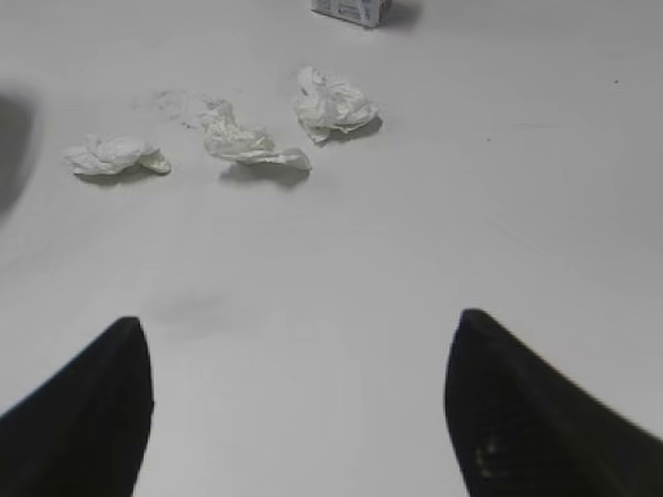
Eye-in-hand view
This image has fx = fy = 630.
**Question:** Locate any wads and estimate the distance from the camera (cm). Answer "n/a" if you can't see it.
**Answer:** <117, 154>, 44.7 centimeters

